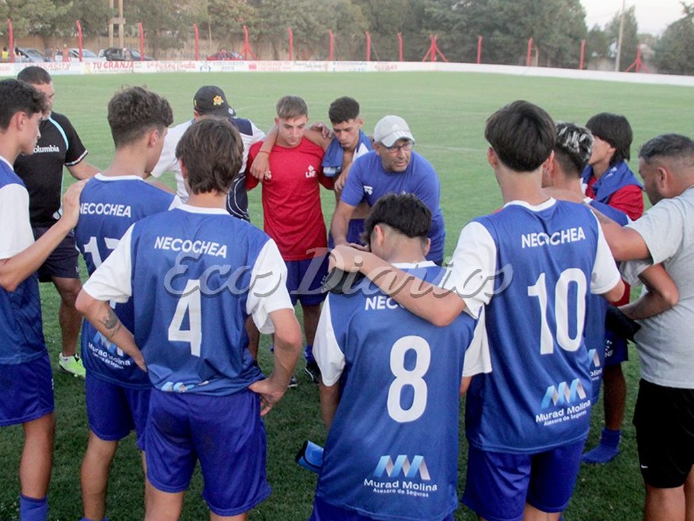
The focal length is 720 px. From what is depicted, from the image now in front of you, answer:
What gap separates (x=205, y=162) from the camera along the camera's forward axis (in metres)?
2.83

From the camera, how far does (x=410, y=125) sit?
67.9ft

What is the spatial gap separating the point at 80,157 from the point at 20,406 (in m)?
2.93

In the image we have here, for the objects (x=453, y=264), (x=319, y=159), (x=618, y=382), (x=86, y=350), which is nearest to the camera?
(x=453, y=264)

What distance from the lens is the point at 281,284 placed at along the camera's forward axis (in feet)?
9.48

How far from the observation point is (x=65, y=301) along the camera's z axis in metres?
5.75

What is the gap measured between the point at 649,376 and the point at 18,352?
301cm

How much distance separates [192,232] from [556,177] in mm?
1706

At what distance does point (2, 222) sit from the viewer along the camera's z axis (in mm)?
3255

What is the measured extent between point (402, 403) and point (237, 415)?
72 cm

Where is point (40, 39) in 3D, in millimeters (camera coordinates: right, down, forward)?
(-25560, -18408, 60126)

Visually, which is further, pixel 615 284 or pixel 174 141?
pixel 174 141

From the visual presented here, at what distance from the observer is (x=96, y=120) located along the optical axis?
19.5 meters

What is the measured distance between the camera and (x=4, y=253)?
10.7 ft

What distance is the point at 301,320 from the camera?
7134mm

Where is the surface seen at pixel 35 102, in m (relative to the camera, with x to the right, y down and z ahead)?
(-1.53, -0.78, 3.53)

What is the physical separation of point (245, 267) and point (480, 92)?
3282 cm

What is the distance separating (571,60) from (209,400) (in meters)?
70.6

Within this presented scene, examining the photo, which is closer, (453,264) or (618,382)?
(453,264)

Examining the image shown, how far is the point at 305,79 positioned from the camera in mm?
38805

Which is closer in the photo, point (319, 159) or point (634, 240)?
point (634, 240)

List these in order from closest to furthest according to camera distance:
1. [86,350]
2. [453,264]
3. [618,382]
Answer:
1. [453,264]
2. [86,350]
3. [618,382]

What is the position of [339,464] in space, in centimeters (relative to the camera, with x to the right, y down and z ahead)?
(-3, 79, 278)
